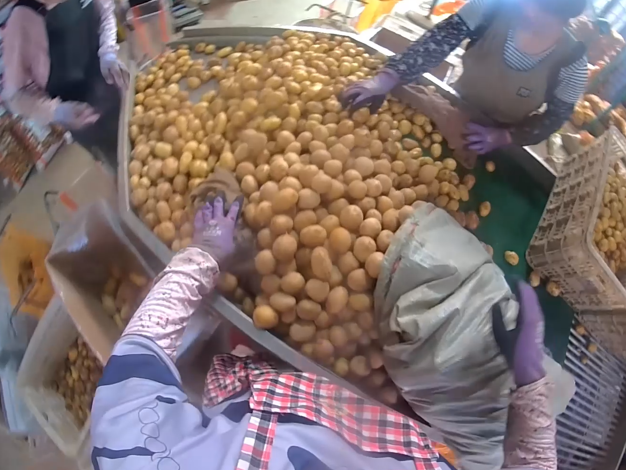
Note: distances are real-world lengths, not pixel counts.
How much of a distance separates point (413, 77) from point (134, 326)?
3.316 ft

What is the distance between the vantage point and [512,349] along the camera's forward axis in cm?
31.7

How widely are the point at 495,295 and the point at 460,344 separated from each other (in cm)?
13.7

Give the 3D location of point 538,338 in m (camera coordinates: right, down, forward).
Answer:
(0.309, 0.148, 0.301)

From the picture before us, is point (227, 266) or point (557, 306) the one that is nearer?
point (227, 266)

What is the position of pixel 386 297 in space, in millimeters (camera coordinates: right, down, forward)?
(127, 110, 494)

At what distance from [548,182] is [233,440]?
4.190ft

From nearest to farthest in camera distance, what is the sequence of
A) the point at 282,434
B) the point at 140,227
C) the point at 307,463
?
the point at 307,463 < the point at 282,434 < the point at 140,227

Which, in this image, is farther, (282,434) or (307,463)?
(282,434)

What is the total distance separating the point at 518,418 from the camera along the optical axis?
28.1cm

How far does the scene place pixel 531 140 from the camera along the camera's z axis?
716 mm

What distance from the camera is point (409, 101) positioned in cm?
82.4

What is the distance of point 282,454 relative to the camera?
0.656 feet

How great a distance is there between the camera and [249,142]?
68.9 centimetres

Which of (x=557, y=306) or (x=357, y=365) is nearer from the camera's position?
(x=357, y=365)

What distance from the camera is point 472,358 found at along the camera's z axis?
0.391 m

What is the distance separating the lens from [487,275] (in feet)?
1.633

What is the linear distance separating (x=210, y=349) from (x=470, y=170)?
127.2 centimetres

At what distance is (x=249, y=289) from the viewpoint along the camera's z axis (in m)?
0.574

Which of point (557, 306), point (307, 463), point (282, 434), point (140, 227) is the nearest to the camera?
point (307, 463)

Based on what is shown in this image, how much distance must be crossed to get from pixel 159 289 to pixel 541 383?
21.94 inches

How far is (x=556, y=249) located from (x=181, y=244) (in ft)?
3.117

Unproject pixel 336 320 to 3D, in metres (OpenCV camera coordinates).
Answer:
(0.043, 0.167, 0.557)
